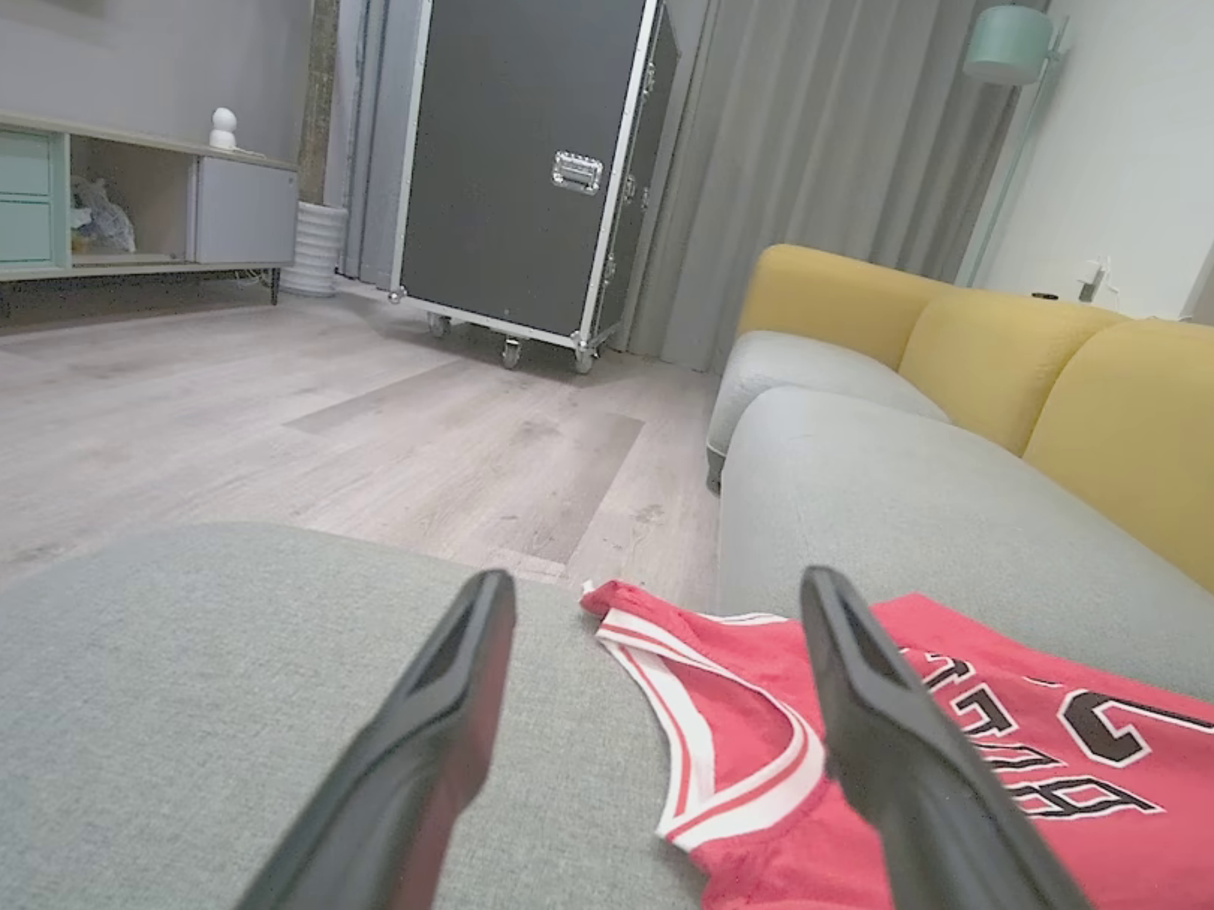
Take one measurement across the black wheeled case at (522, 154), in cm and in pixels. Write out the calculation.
Real size ≈ 71.1 cm
Edges: (410, 137), (626, 171)
Apparent size = √((626 − 410)² + (171 − 137)²) = 219 px
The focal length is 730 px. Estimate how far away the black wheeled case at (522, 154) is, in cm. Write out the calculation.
Distance from the camera = focal length × real size ÷ apparent size = 730 × 71.1 ÷ 219 = 237.0 cm
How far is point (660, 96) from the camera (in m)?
2.783
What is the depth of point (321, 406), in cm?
174.5
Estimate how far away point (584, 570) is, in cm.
129.3
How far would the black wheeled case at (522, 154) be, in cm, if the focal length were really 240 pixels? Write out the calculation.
Distance from the camera = focal length × real size ÷ apparent size = 240 × 71.1 ÷ 219 = 77.9 cm
